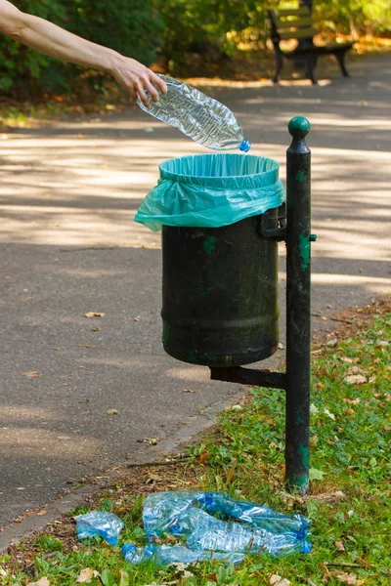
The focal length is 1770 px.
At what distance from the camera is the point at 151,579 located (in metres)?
5.52

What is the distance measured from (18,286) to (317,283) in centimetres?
195

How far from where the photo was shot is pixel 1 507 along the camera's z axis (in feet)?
21.2

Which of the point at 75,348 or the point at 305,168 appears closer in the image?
the point at 305,168

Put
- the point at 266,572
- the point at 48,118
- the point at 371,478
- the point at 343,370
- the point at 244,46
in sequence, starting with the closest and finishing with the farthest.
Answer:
the point at 266,572, the point at 371,478, the point at 343,370, the point at 48,118, the point at 244,46

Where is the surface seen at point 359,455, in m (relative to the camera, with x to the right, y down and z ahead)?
(0.68, 0.67, 7.32)

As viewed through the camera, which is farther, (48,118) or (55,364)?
(48,118)

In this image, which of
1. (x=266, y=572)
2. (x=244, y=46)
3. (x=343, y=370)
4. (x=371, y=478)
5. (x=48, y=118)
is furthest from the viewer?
(x=244, y=46)

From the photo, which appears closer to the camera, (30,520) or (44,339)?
(30,520)

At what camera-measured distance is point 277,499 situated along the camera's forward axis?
21.3 feet

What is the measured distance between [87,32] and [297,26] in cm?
610

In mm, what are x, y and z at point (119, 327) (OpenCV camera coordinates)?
(-432, 198, 10127)

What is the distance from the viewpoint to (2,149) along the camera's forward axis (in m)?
18.9

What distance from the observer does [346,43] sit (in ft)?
95.4

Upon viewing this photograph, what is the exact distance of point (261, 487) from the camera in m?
6.65

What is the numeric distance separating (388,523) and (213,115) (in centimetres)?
214

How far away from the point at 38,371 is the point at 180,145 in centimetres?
1062

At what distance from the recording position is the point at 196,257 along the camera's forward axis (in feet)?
20.7

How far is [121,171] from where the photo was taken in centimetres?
1727

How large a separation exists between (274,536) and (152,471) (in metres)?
1.06

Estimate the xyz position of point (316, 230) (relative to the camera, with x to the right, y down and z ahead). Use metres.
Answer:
(0.94, -0.49, 13.86)

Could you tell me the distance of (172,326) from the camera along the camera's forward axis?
6.55m

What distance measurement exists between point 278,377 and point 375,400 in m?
1.82
